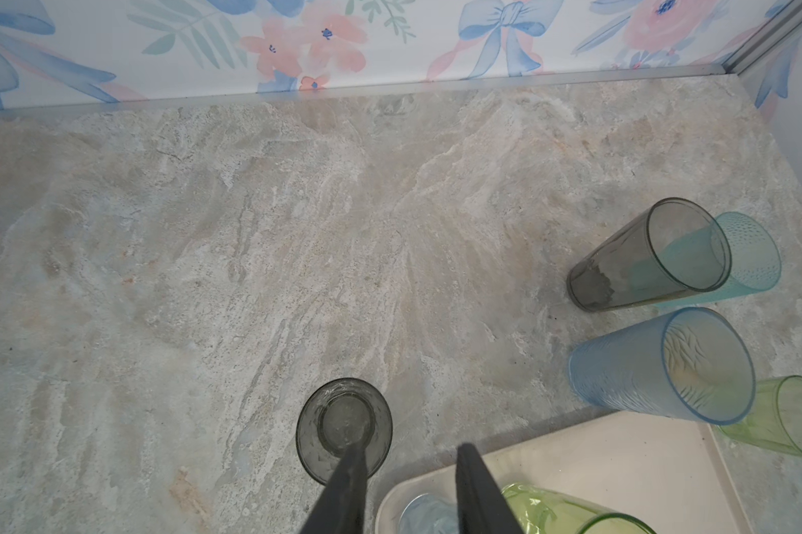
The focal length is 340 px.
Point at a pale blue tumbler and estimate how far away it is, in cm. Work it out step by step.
Position in the image: (655, 355)
Edges: (655, 414), (671, 313)
Span in the image = √((671 − 655)² + (414 − 313)²) = 102 px
Real span ≈ 7.7 cm
Distance from the camera = focal length × real span / span in the image = 340 × 7.7 / 102 = 25.7 cm
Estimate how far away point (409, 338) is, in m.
0.37
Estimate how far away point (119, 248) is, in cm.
35.3
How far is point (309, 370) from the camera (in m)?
0.35
